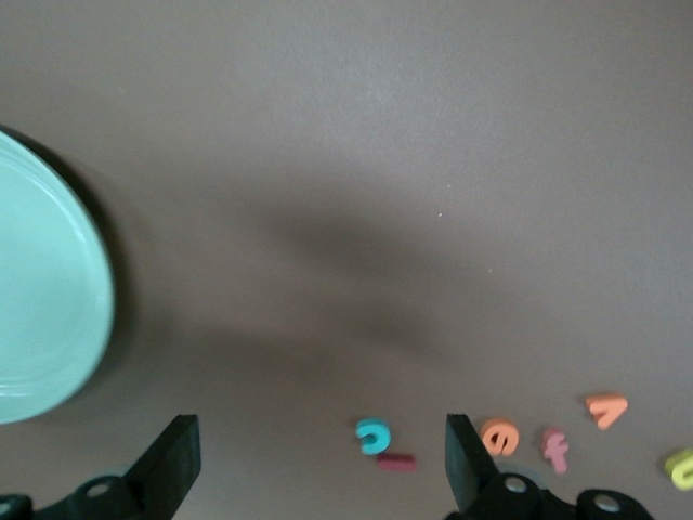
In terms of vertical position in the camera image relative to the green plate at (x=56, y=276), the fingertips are further down.
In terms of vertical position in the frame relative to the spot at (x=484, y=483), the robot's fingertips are further up.
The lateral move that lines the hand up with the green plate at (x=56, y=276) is 0.176 m to the left.
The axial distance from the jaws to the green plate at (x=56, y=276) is 0.105 m.
